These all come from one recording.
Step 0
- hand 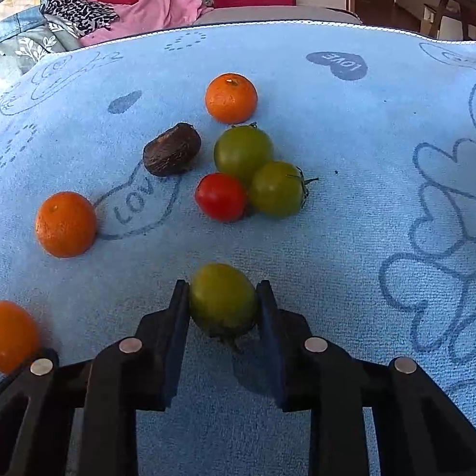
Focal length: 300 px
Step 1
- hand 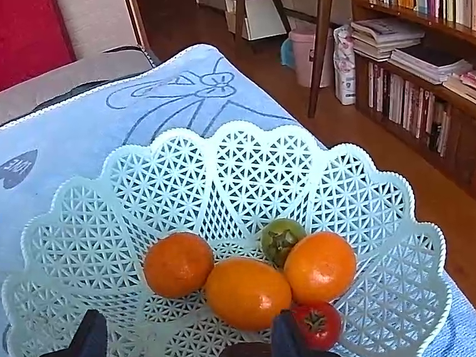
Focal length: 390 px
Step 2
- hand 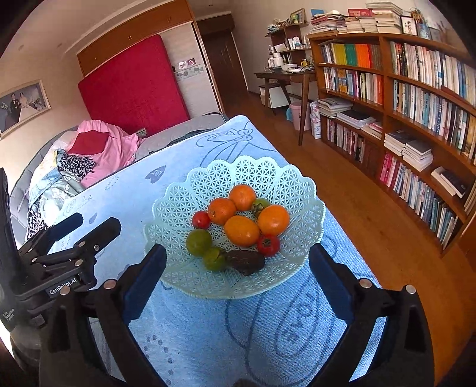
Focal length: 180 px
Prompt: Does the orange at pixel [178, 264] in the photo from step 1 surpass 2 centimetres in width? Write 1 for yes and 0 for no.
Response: 1

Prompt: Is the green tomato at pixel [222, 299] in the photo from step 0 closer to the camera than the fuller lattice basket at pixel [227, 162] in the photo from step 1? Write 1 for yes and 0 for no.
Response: 1

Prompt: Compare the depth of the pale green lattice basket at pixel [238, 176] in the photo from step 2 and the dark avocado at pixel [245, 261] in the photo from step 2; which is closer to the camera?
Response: the dark avocado

